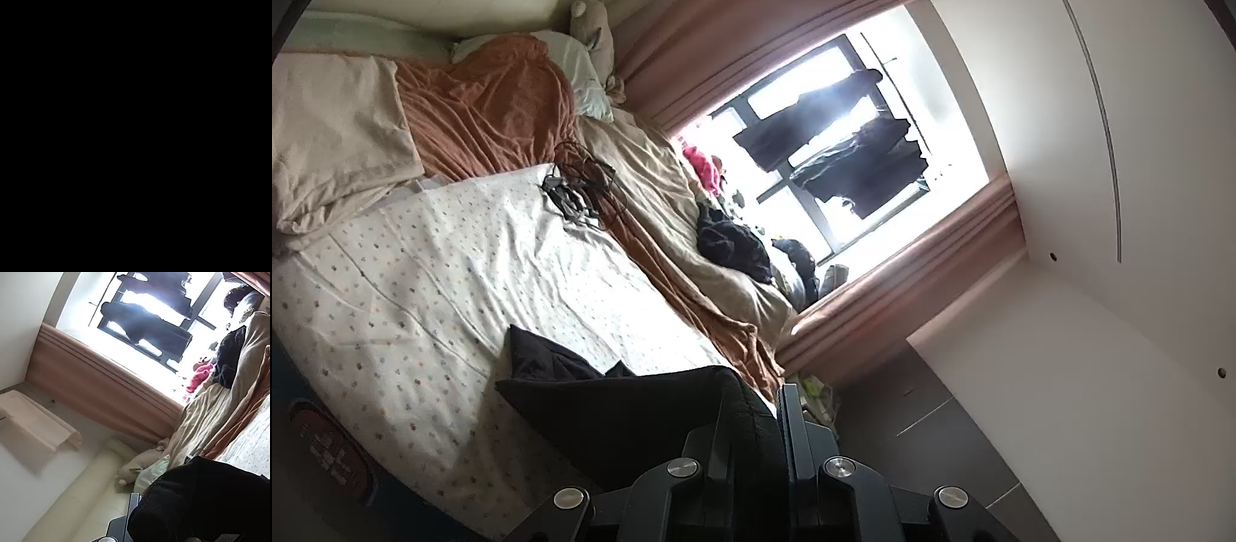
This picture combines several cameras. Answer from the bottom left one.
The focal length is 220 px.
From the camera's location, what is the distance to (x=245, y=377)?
1122 mm

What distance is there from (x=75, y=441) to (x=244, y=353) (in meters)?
1.675

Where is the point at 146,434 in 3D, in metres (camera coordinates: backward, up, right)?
(-2.096, -0.260, 0.111)

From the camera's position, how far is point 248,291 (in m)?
1.577

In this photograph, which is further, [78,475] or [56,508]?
[78,475]

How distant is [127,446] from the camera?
7.214 feet

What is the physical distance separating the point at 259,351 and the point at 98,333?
217.8 centimetres

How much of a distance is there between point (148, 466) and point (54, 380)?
4.346 feet

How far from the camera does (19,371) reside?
7.054ft

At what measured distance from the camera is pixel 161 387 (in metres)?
2.019

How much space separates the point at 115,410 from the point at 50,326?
3.656ft

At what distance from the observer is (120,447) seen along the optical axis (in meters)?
2.180

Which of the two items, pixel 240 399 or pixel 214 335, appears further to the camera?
pixel 214 335

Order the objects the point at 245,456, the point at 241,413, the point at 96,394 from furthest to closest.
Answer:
1. the point at 96,394
2. the point at 241,413
3. the point at 245,456

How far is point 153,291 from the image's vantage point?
79.44 inches

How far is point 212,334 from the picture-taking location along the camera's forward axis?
2409mm

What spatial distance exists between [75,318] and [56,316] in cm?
34.6

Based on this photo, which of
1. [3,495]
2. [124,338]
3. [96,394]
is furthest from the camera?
[124,338]

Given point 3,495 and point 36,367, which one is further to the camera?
point 36,367

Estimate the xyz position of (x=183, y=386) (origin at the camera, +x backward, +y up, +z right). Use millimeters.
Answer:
(-2160, 211, 480)

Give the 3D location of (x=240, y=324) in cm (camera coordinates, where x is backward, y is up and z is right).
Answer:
(-161.3, 72.5, 85.6)

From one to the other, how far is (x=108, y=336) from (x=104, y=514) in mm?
2246

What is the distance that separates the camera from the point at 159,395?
6.308ft
